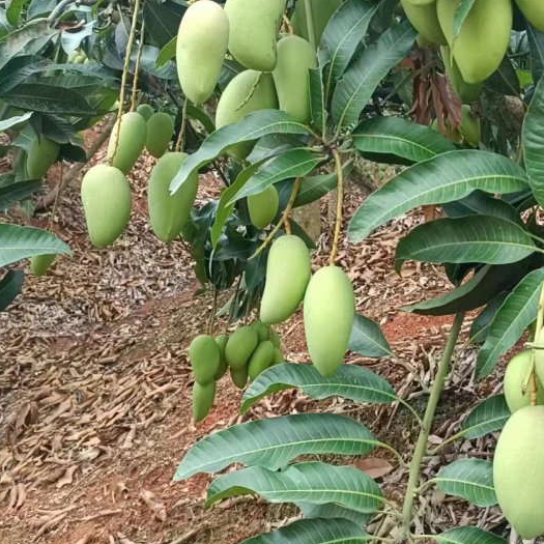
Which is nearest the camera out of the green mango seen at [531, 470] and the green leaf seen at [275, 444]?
the green mango
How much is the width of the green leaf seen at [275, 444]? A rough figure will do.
about 0.05 m
